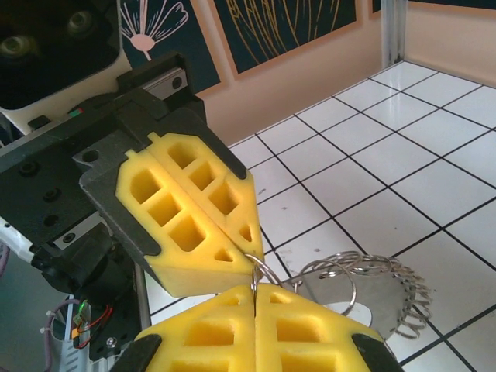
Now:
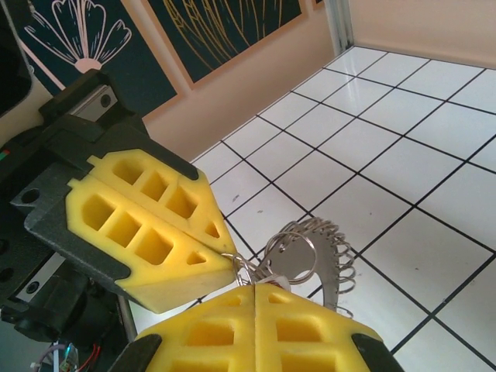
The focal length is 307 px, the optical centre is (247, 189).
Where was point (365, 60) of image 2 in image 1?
[413, 77]
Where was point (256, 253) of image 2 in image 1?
[274, 247]
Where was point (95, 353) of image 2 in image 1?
[107, 313]
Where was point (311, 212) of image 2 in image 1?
[335, 217]
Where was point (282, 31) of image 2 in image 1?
[333, 35]
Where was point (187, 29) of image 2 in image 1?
[242, 21]
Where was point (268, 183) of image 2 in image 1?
[296, 182]
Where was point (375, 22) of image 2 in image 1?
[430, 40]
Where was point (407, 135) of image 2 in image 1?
[445, 157]
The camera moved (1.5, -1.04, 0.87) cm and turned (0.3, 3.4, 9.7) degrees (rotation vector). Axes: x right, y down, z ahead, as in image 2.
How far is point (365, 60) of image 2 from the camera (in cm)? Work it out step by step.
Same point in image 1: (413, 77)
Lens distortion: small
Corrected for the turn = (413, 77) rotated by (-0.3, -3.4, -9.7) degrees = (370, 58)
Disparity in x = 370 - 365 = 5 px, too small to triangulate
Estimated depth ~ 67.5 cm
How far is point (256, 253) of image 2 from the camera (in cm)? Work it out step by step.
Same point in image 1: (274, 247)
Lens distortion: small
Corrected for the turn = (274, 247) rotated by (-0.3, -3.4, -9.7) degrees = (265, 245)
Disparity in x = 265 - 256 = 9 px, too small to triangulate
Estimated depth ~ 44.4 cm
